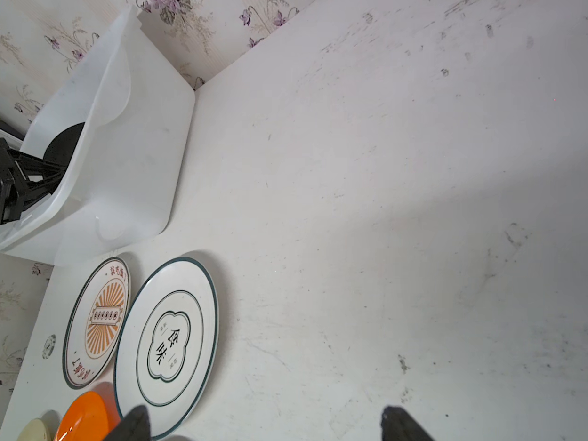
Report the depth value at point x=527, y=64. (Unit: centimetres) Digits only.
Answer:
24.8
Tell me how far into the scene point x=414, y=386 sits, measured from the camera. (Unit: centimetres) Digits only.
Answer:
20.2
How much distance separates the camera from point x=587, y=403? (Unit: centimetres) Digits only.
Answer:
16.2
Depth estimate for point x=570, y=228, please. (Unit: centimetres) Digits only.
Answer:
19.4
What's the depth of point x=544, y=379 in this frame? (Unit: centimetres) Digits only.
Answer:
17.3
I want to know how far point x=291, y=5 is from the camera. (Unit: centimetres) Digits only.
Answer:
48.6
